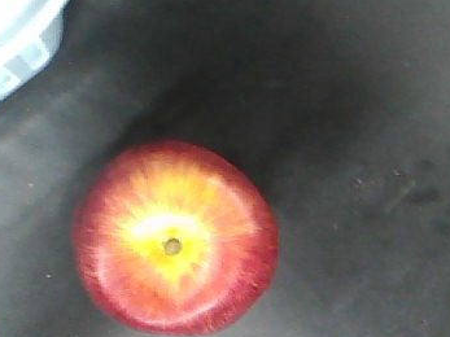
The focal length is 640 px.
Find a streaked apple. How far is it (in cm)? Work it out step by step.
Location: (177, 235)
Endpoints: (92, 188), (258, 296)
Size in the image = √((258 - 92)² + (296 - 188)²) = 198 px
Actual size ≈ 7.5 cm
Depth = focal length × actual size / size in the image = 640 × 7.5 / 198 = 24.2 cm
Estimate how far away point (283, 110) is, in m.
0.300
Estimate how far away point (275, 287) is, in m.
0.305
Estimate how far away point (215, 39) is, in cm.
29.6
